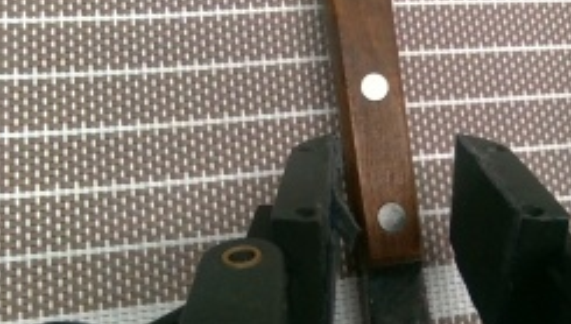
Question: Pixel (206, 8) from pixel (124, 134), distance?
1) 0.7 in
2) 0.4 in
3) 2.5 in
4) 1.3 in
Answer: 4

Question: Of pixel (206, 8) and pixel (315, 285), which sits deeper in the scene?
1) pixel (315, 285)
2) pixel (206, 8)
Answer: 2

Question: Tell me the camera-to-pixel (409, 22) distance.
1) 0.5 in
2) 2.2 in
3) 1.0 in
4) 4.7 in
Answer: 4

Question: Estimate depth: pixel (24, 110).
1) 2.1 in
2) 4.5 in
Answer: 2

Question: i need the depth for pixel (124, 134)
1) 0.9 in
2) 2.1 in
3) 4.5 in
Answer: 3

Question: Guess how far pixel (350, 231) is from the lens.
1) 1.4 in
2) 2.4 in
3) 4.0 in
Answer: 3

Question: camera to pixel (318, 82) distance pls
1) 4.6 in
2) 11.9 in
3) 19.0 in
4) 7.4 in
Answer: 1

